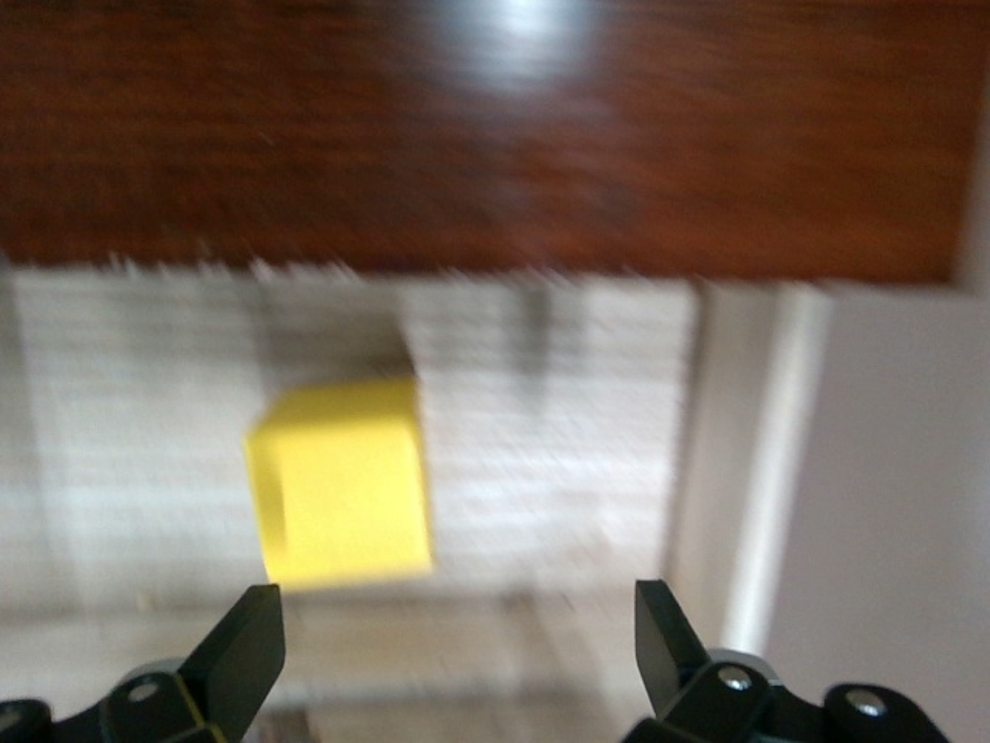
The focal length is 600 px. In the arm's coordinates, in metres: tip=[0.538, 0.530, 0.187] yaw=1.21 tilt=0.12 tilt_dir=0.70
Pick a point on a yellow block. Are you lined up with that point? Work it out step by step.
Yellow block: pixel (334, 455)
Where the gripper would land: (446, 464)
Gap right in the image ≈ -0.037 m
Gap up in the image ≈ 0.029 m
Image right, in the arm's axes = (cos(yaw), sin(yaw)) = (cos(1.21), sin(1.21)) = (0.353, 0.936)
Image up, in the arm's axes = (-sin(yaw), cos(yaw)) = (-0.936, 0.353)
Move = gap right × image right + gap up × image up = -0.037 × (0.353, 0.936) + 0.029 × (-0.936, 0.353) = (-0.040, -0.024) m
Target = tip + move = (0.538, 0.530) + (-0.040, -0.024) = (0.498, 0.506) m
Distance to move = √((-0.040)² + (-0.024)²) = 0.047 m
Lined up (within 0.02 m)? 0.047 ≥ 0.02, so no
